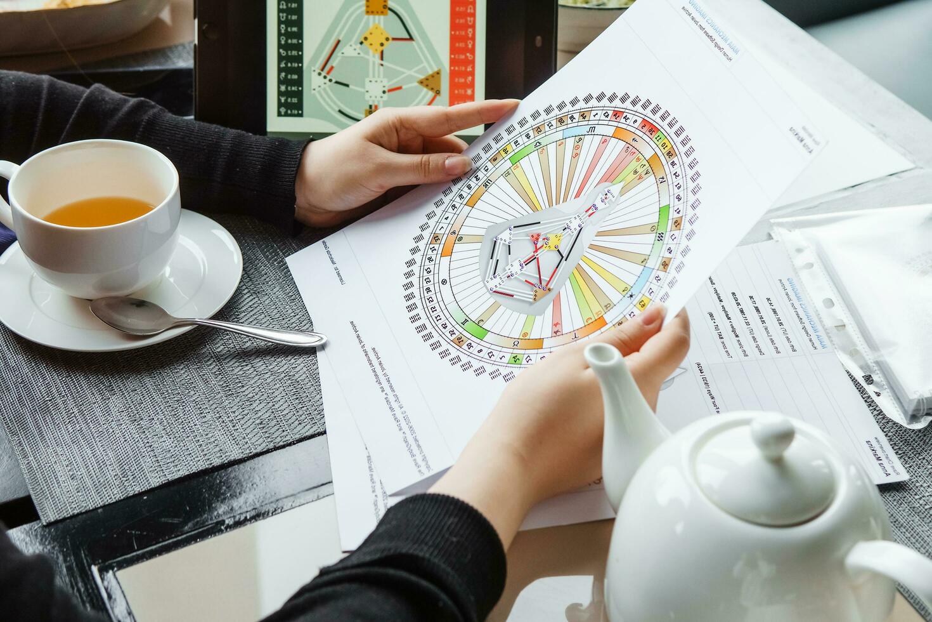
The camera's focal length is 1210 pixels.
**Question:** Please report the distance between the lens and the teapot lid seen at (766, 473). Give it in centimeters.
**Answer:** 51.4 cm

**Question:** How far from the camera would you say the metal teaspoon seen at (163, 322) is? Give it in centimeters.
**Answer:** 72.1 cm

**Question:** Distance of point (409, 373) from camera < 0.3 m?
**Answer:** no

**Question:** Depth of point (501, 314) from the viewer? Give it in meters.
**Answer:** 0.714 m

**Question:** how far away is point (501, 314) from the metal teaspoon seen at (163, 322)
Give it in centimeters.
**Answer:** 20.1 cm

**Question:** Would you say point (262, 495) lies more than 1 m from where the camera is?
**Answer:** no

